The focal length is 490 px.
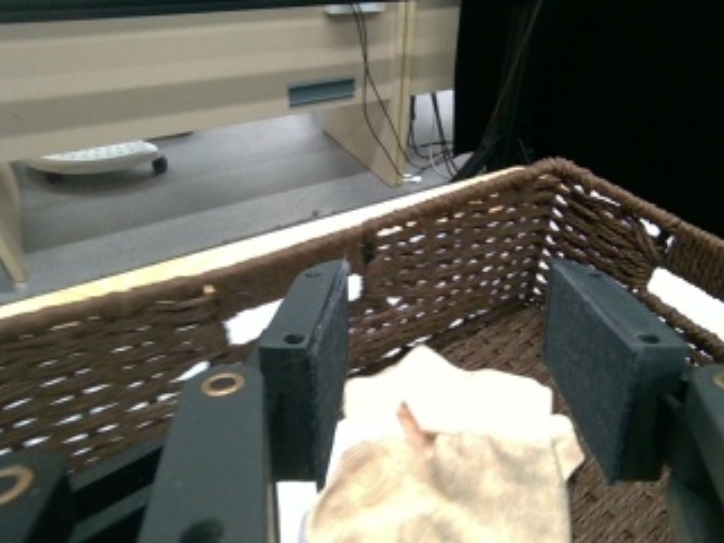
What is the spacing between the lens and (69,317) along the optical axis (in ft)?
0.679

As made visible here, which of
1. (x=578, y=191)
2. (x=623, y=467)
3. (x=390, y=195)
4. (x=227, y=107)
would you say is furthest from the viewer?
(x=390, y=195)

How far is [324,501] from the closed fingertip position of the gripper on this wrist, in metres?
0.145

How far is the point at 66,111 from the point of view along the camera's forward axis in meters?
1.227

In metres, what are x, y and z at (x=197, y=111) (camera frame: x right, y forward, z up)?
(-0.444, 1.368, 0.434)

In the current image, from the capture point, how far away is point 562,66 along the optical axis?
1387mm

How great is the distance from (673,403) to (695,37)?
1387 mm

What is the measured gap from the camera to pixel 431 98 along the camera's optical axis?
1836mm

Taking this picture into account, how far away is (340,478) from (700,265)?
0.214m

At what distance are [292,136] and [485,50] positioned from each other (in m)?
0.966

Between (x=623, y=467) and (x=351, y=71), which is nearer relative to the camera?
(x=623, y=467)

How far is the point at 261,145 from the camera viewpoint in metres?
2.067

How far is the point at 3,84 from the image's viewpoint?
114.0 centimetres

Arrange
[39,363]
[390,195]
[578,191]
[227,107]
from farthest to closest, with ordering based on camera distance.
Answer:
[390,195], [227,107], [578,191], [39,363]

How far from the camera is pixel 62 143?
49.67 inches

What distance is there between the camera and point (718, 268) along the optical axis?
0.239 meters

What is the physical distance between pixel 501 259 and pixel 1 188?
164.5cm

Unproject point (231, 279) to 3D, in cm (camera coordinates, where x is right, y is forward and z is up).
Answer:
(-6.0, 23.5, -0.4)

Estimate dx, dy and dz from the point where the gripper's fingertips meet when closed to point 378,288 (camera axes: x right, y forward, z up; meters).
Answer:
(-0.007, 0.171, -0.002)

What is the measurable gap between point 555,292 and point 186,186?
6.041 feet

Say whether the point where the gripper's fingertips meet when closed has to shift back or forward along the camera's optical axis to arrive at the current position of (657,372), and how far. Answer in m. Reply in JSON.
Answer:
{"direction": "back", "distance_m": 0.044}

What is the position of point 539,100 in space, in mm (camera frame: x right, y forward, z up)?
(534, 1437, 513)

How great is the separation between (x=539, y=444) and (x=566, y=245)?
0.506 feet

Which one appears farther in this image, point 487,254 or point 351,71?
point 351,71

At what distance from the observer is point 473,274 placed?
0.322 metres

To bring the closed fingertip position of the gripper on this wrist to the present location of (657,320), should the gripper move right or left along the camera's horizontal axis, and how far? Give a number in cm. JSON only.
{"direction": "right", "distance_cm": 2.9}
